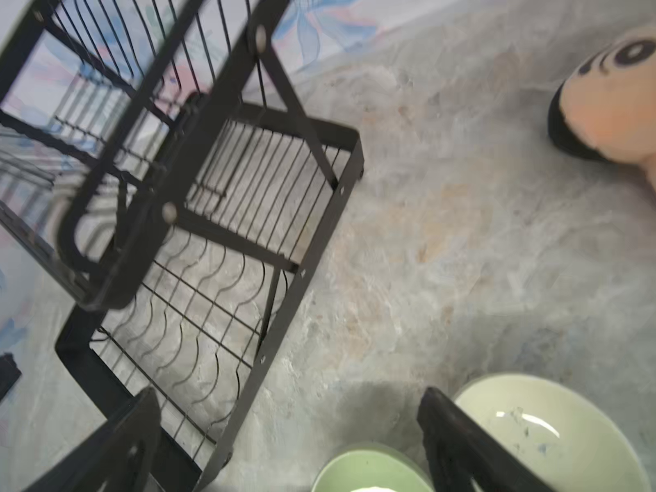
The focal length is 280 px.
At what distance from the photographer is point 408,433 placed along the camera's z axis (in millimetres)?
293

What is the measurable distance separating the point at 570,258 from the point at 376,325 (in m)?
0.20

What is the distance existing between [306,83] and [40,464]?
28.21 inches

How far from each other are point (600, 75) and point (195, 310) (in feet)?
1.60

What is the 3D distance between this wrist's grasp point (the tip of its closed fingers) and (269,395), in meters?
0.27

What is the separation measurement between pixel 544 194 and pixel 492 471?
0.33 meters

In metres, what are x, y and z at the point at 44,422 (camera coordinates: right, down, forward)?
(-0.478, 0.278, 0.404)

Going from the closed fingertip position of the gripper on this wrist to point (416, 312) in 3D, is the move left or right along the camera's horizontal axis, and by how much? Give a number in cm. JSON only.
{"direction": "right", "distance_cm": 10.7}

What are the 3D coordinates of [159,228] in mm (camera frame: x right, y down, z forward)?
(-102, -10, 155)

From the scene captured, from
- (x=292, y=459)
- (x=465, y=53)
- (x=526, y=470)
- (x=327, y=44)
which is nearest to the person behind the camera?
(x=526, y=470)

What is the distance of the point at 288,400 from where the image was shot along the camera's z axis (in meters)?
0.33

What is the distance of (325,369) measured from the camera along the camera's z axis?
32.7 centimetres

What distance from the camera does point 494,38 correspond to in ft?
1.27

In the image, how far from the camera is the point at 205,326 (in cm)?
37.4

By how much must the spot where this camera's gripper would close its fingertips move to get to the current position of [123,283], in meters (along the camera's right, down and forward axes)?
(-0.110, -0.030, 0.055)

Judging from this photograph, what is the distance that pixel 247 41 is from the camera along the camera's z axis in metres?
0.16

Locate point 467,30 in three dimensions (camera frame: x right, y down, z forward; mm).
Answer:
(185, -272, 401)

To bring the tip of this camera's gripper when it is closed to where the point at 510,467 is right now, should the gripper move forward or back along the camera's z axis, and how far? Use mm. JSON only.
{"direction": "back", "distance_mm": 26}

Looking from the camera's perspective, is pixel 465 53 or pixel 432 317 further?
pixel 465 53

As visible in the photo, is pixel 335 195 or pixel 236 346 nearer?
pixel 335 195

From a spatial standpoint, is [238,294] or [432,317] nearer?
[432,317]

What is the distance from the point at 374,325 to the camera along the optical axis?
12.88 inches

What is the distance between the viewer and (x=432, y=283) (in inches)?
12.72

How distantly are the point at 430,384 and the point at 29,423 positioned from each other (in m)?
0.65

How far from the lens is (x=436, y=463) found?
9.2 centimetres

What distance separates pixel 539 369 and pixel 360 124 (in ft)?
1.07

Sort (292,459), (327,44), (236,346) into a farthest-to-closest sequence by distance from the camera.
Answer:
(327,44) > (236,346) > (292,459)
